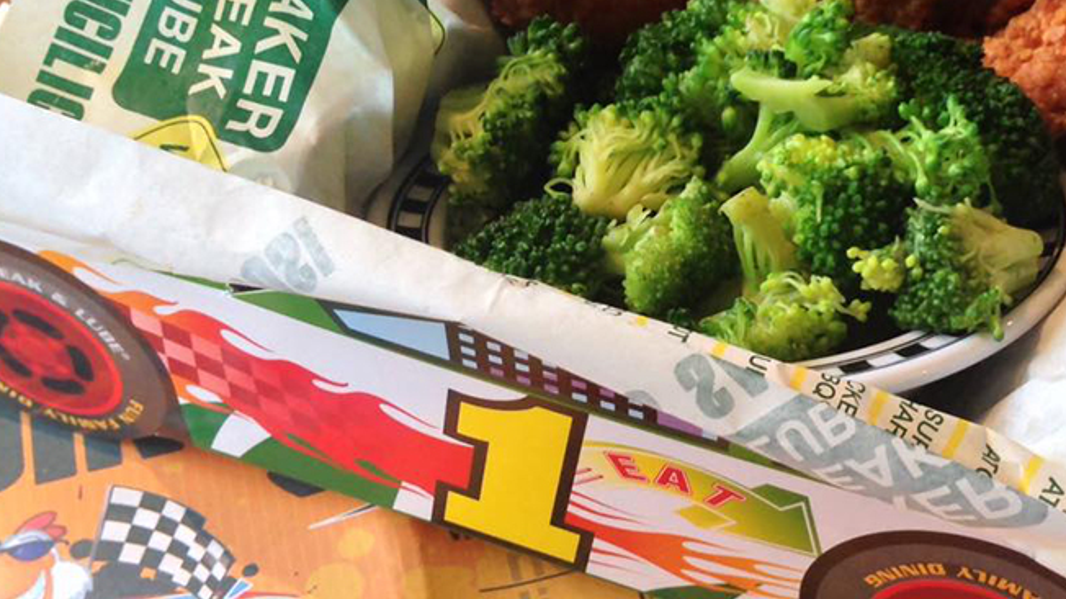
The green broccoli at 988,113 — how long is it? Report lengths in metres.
0.05 m.
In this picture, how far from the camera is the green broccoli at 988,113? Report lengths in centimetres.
42 cm.
